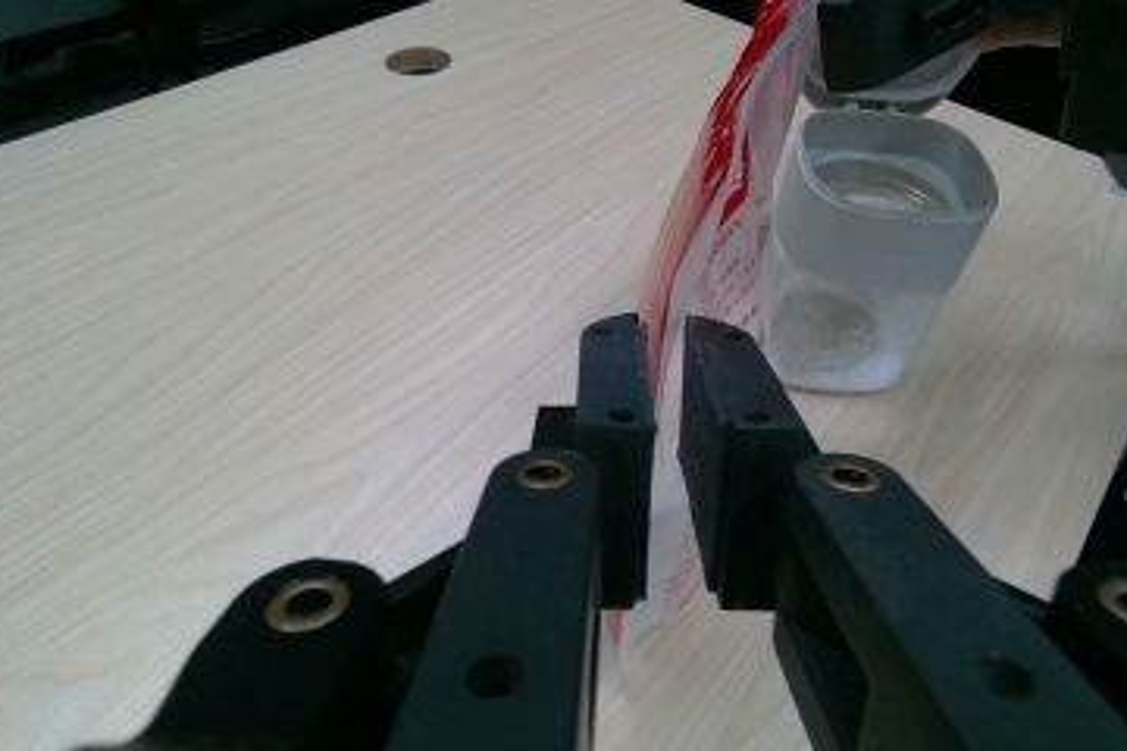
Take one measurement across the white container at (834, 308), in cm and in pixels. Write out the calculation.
True size ≈ 12.2 cm
Opposite edges: (847, 394), (903, 117)
Size in the image = sqrt((903 - 847)^2 + (394 - 117)^2) = 283 px
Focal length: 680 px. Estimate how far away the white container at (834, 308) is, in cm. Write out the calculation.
Depth = focal length * true size / size in the image = 680 * 12.2 / 283 = 29.3 cm
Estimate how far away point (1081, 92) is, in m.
0.220
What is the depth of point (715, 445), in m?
0.085
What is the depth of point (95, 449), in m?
0.279
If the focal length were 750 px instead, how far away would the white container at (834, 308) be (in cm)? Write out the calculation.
Depth = focal length * true size / size in the image = 750 * 12.2 / 283 = 32.3 cm
